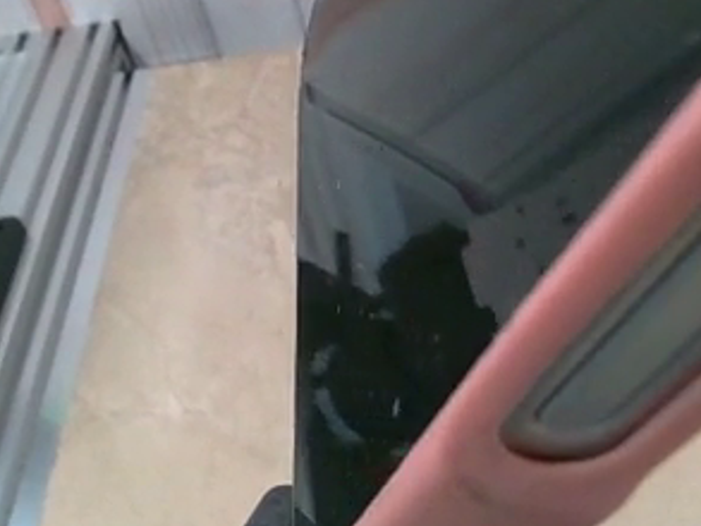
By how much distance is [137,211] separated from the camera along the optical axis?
1.907 ft

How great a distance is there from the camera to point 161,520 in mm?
438

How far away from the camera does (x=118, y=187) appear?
603 mm

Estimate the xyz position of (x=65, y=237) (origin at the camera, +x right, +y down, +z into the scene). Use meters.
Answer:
(-0.177, -0.016, 0.585)

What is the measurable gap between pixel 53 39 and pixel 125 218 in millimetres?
234

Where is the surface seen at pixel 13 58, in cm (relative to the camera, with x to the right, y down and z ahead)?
(-26.1, -15.8, 72.0)

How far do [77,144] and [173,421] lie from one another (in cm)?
25.1

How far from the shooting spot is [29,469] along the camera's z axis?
1.544 feet

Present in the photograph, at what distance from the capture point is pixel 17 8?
28.72 inches

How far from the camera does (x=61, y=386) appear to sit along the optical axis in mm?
503

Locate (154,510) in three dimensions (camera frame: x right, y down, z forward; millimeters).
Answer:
(-91, 114, 442)

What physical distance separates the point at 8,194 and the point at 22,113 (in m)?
0.084

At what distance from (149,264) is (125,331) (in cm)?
4.9

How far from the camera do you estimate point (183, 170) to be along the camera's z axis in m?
0.598

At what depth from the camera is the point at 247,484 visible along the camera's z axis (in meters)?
0.441

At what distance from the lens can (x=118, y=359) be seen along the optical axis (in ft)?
1.658
